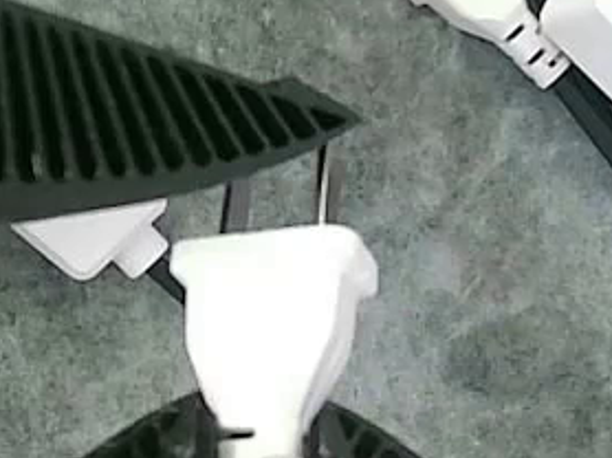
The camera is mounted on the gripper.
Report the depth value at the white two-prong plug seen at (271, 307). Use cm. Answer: I'd estimate 11.5 cm.
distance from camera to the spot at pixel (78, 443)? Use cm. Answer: About 22.3 cm from the camera.
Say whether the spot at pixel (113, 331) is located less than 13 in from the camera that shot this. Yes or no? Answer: yes
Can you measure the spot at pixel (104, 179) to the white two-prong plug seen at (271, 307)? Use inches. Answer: Roughly 1.1 in in a straight line.
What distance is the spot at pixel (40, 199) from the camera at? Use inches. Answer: Close to 3.7 in.
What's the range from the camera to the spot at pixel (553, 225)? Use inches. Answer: Around 9.2 in.
